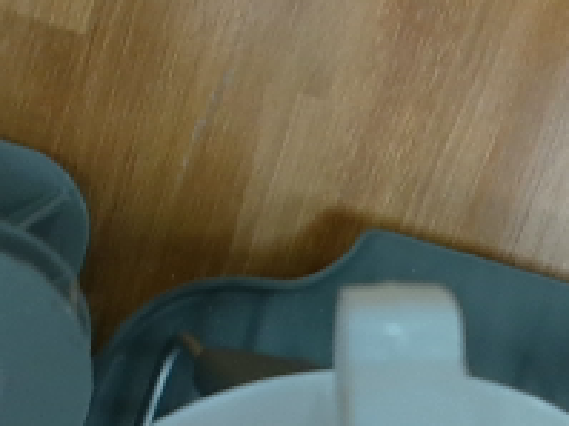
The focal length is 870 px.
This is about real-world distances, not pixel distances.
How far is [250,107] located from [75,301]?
0.126 m

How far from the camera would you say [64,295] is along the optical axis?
147mm

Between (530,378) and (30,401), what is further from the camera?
(530,378)

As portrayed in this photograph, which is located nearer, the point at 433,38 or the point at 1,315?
the point at 1,315

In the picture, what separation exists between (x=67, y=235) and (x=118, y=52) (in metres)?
0.054

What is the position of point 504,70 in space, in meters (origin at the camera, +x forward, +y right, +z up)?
(0.282, 0.072, 0.047)

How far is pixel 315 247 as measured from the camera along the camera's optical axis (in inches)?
11.02

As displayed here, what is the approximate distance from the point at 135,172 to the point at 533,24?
0.444ft

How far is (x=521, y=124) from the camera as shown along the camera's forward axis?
0.287 meters

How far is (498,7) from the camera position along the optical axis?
0.909 feet

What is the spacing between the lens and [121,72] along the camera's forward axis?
0.256 metres

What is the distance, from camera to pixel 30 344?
14.5 cm

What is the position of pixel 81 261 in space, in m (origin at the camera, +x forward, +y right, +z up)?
(0.251, -0.057, -0.014)

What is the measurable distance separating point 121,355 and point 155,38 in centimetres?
9.1

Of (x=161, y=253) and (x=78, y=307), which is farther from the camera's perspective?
(x=161, y=253)

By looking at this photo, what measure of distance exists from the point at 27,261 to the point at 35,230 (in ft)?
0.323

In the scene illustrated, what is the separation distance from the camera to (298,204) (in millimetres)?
276

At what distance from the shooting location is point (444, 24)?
0.900 feet

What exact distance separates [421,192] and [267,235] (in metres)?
0.053

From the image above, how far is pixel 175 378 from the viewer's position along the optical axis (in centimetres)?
24.8

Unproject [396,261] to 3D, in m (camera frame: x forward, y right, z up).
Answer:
(0.264, 0.034, -0.015)
